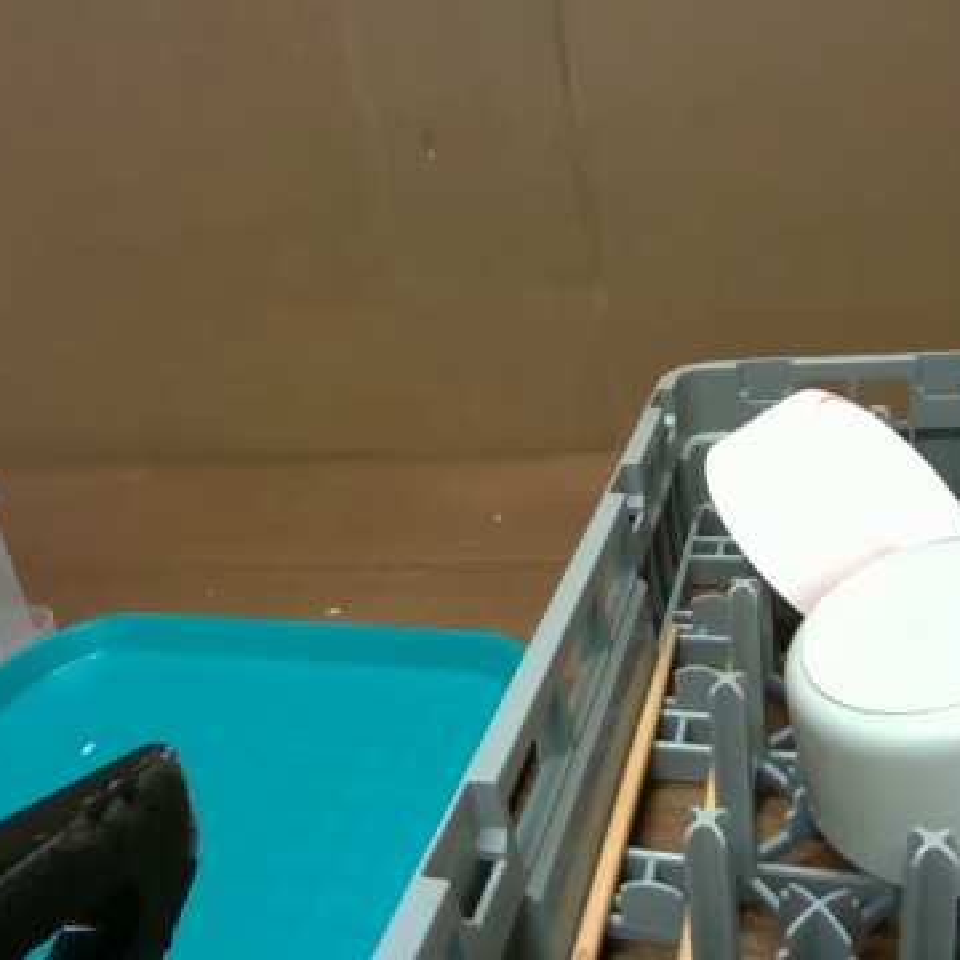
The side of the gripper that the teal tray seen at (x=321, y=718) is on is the left.
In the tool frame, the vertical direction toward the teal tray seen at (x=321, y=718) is down.
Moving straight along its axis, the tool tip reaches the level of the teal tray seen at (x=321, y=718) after 0.245 m.
